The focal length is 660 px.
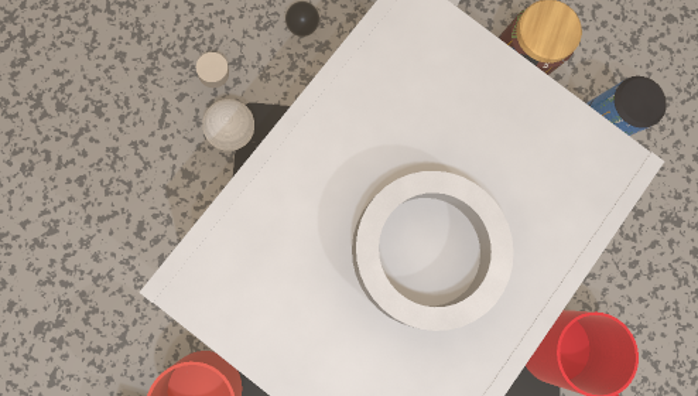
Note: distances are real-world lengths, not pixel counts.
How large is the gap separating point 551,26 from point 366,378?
0.44 meters

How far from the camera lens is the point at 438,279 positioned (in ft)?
1.53

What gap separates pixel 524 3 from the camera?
2.672ft

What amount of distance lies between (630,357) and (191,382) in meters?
0.45

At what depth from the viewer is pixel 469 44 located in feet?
1.62

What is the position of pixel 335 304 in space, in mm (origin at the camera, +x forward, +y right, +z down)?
(457, -9, 73)

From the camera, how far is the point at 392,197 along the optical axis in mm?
447

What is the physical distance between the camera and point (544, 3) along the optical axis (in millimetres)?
709

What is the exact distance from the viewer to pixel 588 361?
753 mm

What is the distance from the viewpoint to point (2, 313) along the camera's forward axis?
697 millimetres

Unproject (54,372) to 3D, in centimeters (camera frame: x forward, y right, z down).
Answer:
(69.5, -31.5, 18.6)

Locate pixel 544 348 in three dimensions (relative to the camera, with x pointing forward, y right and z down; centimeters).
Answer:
(68.5, 19.8, 15.2)

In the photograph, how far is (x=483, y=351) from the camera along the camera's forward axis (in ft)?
1.52

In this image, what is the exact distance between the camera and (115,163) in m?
0.73
